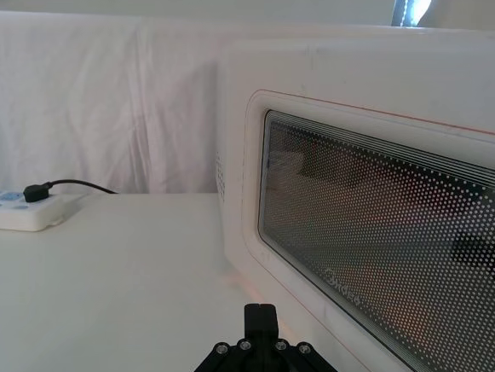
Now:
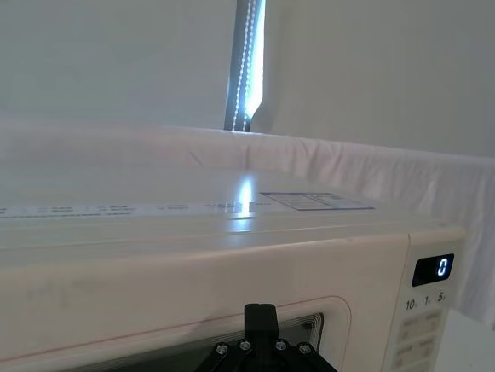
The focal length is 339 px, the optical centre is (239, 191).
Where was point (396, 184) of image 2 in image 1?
out of view
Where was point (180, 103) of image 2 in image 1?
[352, 13]
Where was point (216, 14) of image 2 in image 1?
out of view
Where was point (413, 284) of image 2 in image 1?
out of view
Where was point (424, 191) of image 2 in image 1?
out of view
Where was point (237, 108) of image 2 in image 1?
[404, 14]
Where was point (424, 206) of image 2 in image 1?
out of view
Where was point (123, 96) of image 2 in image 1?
[306, 11]
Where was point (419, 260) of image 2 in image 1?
out of view
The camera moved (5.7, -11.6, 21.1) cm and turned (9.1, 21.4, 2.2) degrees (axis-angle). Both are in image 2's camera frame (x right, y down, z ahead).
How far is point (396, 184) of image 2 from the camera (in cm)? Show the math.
In image 1: out of view, so can't triangulate
Depth by eye ≈ 74.2 cm
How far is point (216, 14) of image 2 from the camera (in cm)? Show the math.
In image 1: out of view, so can't triangulate
Depth by eye ≈ 70.8 cm
